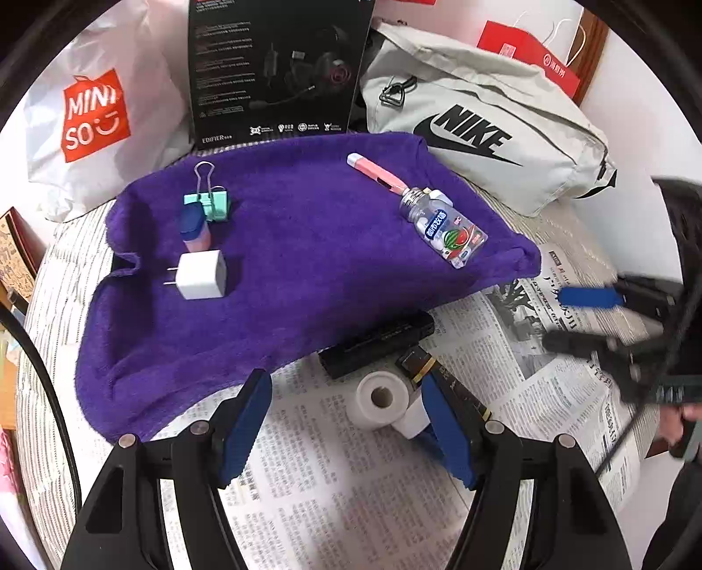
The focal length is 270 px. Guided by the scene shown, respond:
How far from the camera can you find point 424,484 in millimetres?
134

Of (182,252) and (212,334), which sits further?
(182,252)

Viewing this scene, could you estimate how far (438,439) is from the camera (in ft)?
0.287

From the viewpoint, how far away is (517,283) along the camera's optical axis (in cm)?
23.3

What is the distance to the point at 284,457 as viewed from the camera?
5.31 inches

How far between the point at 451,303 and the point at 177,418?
0.710ft

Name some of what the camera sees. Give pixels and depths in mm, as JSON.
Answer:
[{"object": "newspaper", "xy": [351, 482], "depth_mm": 132}, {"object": "purple towel", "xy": [306, 245], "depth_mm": 209}, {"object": "paper roll", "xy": [379, 401], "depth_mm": 140}]

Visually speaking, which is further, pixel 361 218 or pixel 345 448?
pixel 361 218

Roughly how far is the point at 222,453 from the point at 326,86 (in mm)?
374

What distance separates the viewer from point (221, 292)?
16.9 cm

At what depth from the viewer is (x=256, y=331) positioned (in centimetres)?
16.7

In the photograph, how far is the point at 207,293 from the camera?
6.46 inches

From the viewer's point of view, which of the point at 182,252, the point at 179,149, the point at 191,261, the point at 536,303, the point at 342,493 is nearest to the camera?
the point at 342,493

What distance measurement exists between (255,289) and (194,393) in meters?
0.084

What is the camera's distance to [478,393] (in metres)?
0.171

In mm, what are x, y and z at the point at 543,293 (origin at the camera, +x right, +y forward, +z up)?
(212, 233, 12)

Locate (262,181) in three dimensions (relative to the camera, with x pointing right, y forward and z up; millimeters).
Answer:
(-86, 245, 126)

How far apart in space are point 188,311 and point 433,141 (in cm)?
33.8
